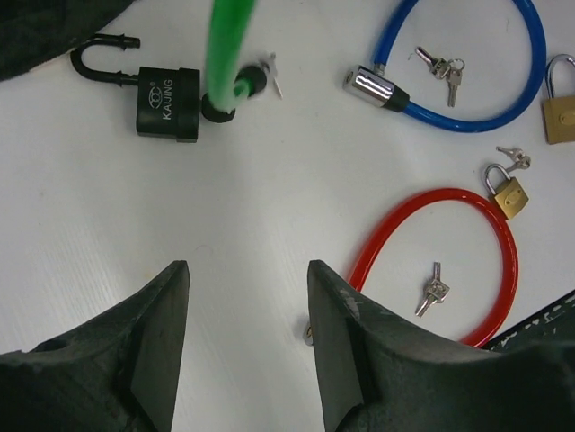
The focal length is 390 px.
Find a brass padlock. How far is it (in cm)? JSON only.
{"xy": [570, 121], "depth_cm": 42.7}
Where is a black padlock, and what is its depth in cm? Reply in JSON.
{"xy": [169, 87], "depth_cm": 30.0}
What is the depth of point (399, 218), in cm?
36.8
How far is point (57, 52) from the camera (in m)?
0.295
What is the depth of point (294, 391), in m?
0.347
